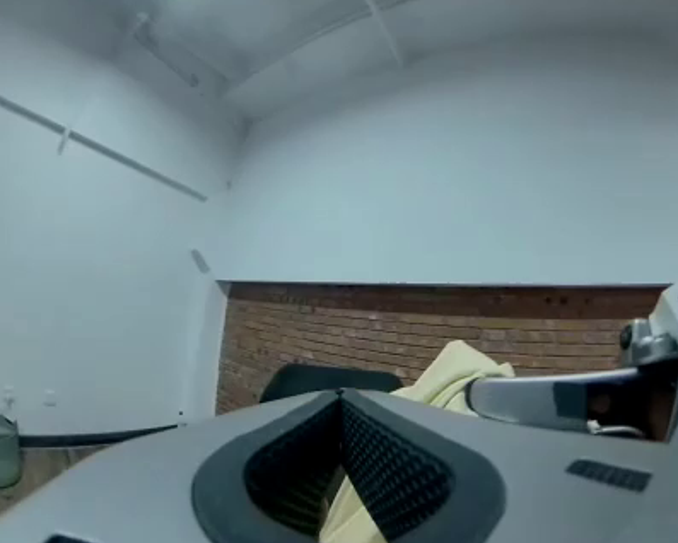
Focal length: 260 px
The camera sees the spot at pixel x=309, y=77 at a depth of 1.76 metres.
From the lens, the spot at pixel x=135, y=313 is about 1.56 metres away.
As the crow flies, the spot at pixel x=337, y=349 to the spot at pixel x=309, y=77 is 2.03 metres.
